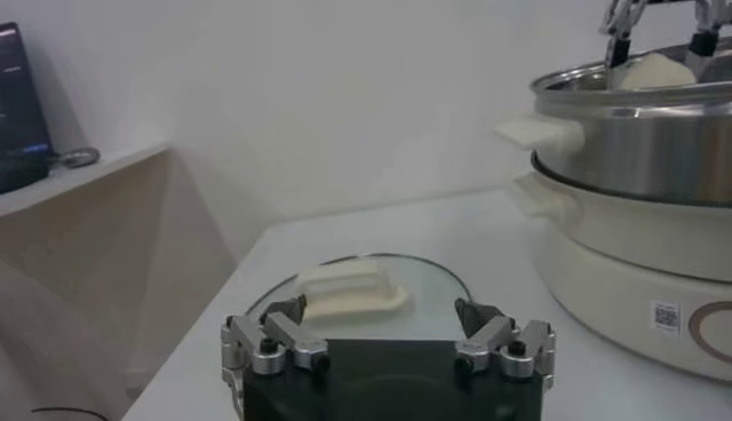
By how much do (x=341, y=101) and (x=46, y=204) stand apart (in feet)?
2.29

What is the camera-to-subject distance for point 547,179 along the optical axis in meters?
0.32

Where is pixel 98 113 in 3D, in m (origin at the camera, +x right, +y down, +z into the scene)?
(-0.525, -0.192, 0.726)

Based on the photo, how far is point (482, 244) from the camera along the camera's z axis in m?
0.53

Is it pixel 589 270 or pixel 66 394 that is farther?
pixel 66 394

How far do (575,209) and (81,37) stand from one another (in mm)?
844

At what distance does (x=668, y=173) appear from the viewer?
23.6 centimetres

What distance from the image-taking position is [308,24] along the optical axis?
0.63 meters

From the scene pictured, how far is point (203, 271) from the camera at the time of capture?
0.84m

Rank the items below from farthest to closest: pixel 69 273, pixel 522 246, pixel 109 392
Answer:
1. pixel 109 392
2. pixel 69 273
3. pixel 522 246

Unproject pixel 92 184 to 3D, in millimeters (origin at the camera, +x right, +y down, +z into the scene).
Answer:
(-581, -58, 784)

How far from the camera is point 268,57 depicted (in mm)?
653

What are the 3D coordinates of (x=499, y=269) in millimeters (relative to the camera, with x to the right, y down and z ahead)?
(163, 71, 467)

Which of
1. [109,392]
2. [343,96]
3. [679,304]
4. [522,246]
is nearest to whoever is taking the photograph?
[679,304]

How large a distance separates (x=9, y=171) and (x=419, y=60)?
25.18 inches

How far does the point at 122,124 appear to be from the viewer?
2.389ft

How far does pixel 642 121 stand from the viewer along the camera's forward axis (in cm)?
23.7

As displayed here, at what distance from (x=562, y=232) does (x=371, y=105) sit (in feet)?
1.38

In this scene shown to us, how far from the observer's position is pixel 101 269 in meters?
0.87

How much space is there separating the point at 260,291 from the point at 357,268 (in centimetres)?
19.1

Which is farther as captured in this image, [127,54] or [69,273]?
[69,273]

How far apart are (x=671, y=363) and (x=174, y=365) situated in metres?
0.48

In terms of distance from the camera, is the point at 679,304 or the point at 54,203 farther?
the point at 54,203
